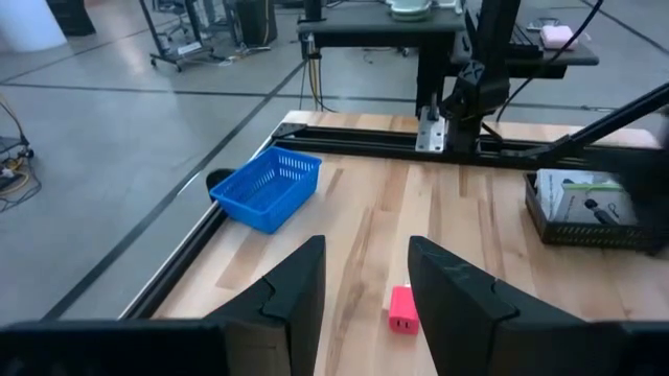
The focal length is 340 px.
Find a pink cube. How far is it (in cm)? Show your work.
Pixel: (402, 314)
Edges: (404, 286), (404, 333)
Apparent size = 333 − 286 = 47 px
Real size ≈ 5.0 cm
Depth = focal length × real size / apparent size = 340 × 5.0 / 47 = 36.2 cm
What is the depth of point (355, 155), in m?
0.67
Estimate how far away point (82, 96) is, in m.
3.40
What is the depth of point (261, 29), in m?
3.92
